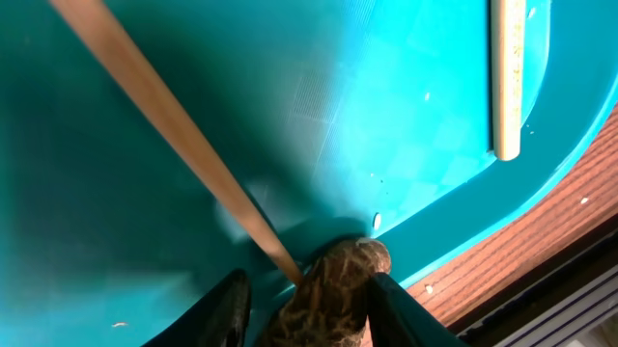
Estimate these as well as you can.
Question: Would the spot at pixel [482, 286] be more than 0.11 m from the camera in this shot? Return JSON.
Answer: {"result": true}

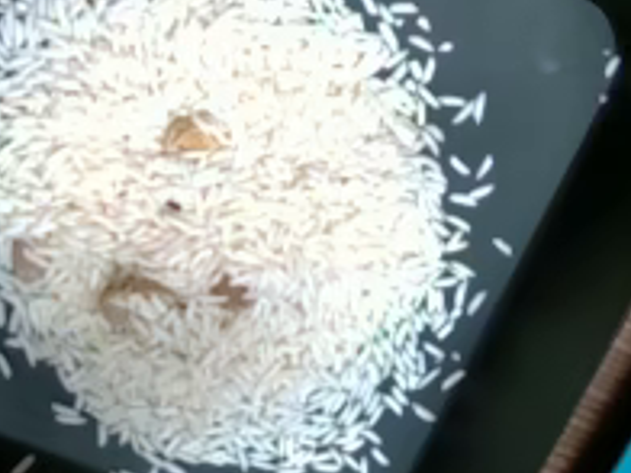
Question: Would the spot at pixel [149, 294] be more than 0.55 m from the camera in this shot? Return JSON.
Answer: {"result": false}

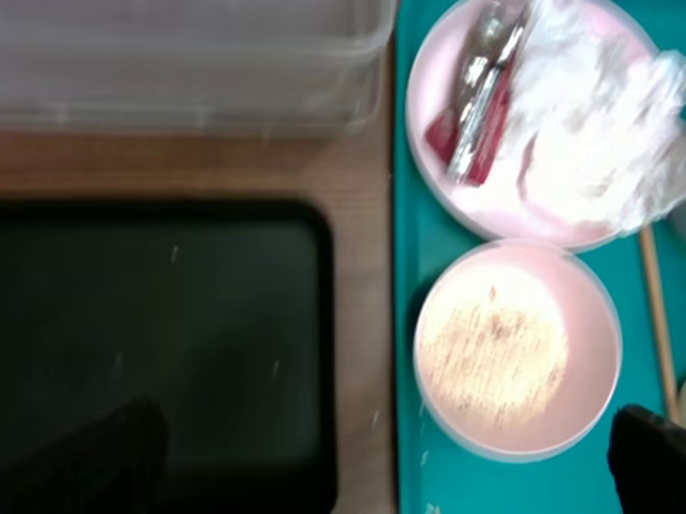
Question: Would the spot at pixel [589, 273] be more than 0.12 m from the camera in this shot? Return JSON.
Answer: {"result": true}

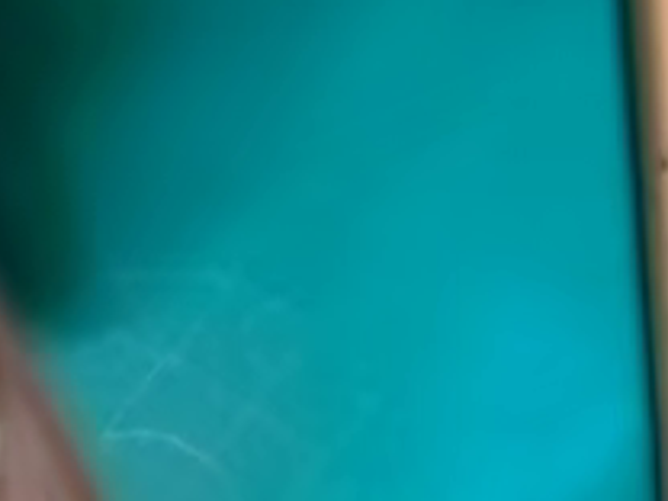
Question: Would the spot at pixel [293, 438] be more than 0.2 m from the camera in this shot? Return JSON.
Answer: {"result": false}

